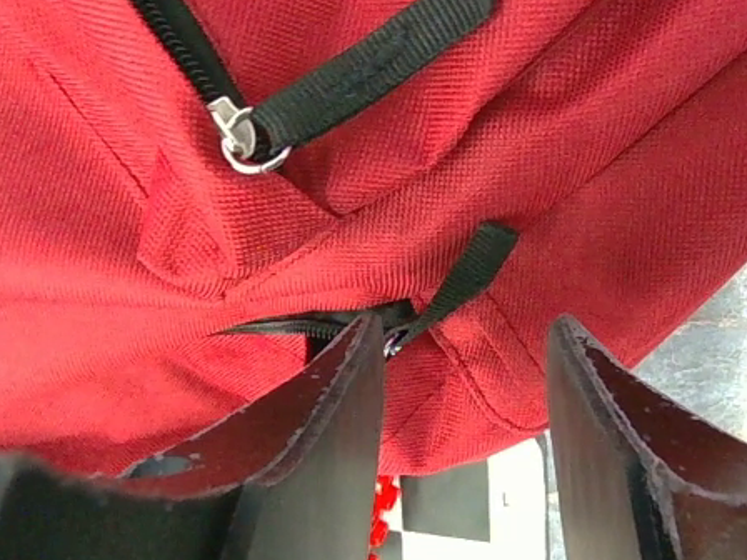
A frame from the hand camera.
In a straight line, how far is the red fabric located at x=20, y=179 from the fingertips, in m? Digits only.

0.11

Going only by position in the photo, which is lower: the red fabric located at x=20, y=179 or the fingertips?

the fingertips

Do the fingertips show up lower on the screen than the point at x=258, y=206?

yes

